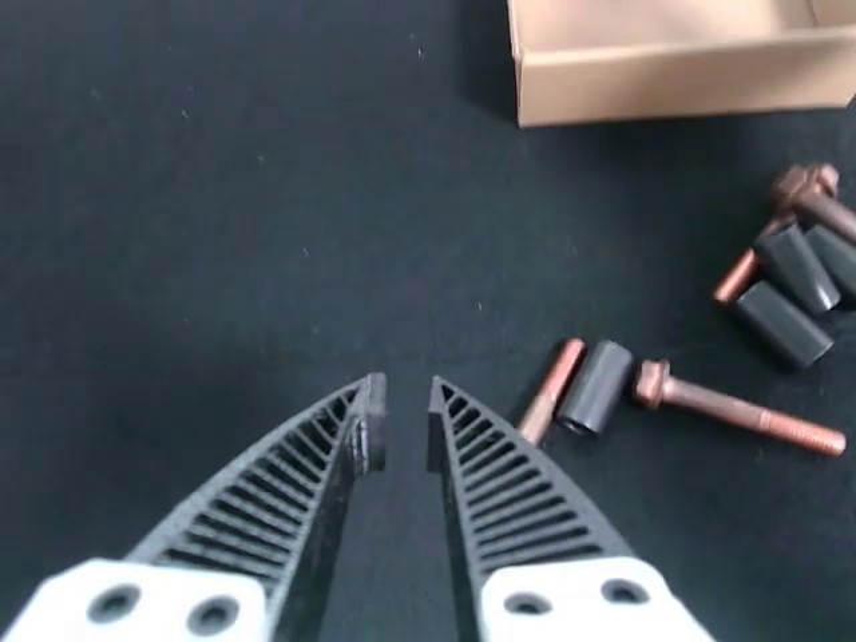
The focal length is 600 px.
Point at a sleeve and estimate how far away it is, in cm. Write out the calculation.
Location: (591, 385)
Edge pixels: (575, 427), (619, 344)
Size in pixels = √((619 − 575)² + (427 − 344)²) = 94 px
Actual size ≈ 3.6 cm
Distance from the camera = focal length × actual size / size in pixels = 600 × 3.6 / 94 = 23.0 cm
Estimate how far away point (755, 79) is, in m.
0.259
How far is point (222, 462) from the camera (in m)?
0.243
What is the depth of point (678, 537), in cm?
21.2
